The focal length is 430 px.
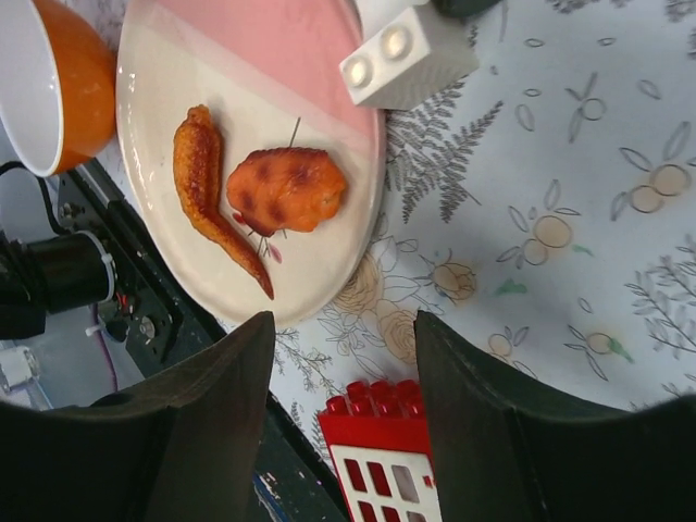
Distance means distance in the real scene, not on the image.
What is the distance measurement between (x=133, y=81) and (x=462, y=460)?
0.29m

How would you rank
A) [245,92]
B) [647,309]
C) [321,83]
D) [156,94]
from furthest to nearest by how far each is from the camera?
[156,94]
[245,92]
[321,83]
[647,309]

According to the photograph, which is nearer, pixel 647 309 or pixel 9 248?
pixel 647 309

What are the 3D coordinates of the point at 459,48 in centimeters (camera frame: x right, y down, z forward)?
(3.7, -7.3, 14.1)

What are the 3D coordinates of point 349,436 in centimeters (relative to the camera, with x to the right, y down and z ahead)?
(0.1, 7.8, 19.6)

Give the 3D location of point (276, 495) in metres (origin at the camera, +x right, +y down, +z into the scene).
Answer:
(-0.053, 0.169, 0.313)

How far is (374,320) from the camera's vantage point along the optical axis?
0.21 m

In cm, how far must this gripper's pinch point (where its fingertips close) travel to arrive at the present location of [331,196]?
5.7

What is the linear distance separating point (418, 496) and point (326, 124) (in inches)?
6.52

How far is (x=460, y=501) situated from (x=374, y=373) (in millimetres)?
132

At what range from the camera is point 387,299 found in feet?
0.67

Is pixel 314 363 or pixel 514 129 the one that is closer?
pixel 514 129

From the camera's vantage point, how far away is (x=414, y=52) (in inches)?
4.95

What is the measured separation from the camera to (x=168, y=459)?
6.1 centimetres

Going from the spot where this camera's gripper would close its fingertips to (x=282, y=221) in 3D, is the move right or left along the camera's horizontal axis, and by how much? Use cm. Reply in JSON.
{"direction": "left", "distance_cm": 2.9}

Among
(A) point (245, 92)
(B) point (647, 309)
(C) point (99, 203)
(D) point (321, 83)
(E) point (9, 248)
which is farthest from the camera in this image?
(C) point (99, 203)

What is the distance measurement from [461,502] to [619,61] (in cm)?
13.1

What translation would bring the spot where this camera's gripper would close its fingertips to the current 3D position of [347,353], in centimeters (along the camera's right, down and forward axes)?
(0.1, 2.8, 8.0)

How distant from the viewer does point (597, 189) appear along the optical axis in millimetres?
139

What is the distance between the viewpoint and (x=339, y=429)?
0.653 ft

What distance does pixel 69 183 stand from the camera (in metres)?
0.39

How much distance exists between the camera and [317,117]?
19.5cm

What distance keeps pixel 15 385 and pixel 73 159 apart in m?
0.56

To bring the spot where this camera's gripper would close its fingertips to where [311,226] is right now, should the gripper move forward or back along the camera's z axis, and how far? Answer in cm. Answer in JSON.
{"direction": "forward", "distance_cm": 4.4}

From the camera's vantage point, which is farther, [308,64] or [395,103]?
[308,64]

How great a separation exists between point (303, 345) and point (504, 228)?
13.7cm

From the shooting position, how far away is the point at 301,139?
0.664ft
